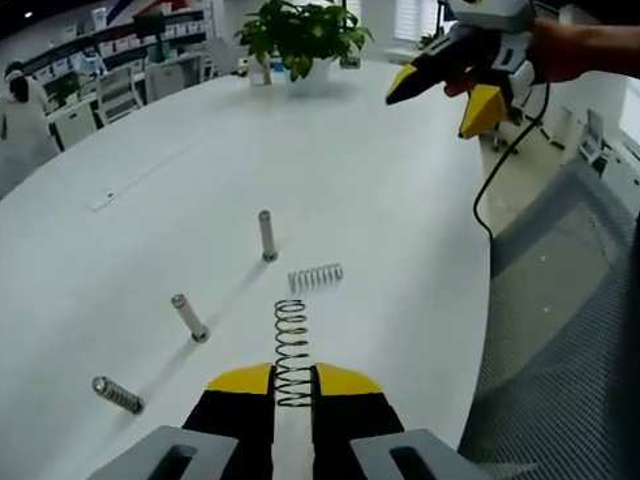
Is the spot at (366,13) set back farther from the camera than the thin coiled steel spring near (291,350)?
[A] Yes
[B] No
[A] Yes
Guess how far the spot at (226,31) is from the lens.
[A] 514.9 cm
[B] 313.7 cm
[A] 514.9 cm
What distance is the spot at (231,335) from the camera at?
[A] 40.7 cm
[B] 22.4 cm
[B] 22.4 cm
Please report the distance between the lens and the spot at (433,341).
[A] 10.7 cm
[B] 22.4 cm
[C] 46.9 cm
[B] 22.4 cm
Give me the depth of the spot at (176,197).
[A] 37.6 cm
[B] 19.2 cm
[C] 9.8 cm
[A] 37.6 cm
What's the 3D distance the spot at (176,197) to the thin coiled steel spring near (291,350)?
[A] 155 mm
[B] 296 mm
[B] 296 mm
